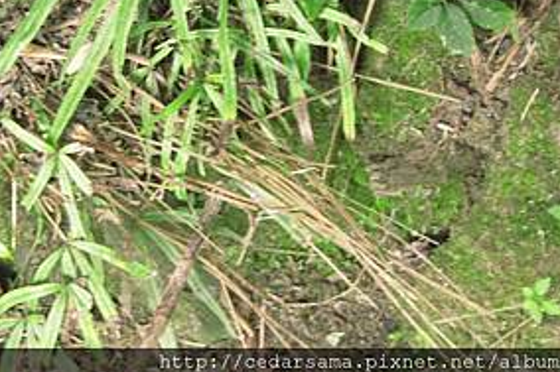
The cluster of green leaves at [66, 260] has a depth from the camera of 0.69 m.
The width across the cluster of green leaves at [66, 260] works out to 0.08 m.
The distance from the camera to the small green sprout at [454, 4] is 0.68 m.
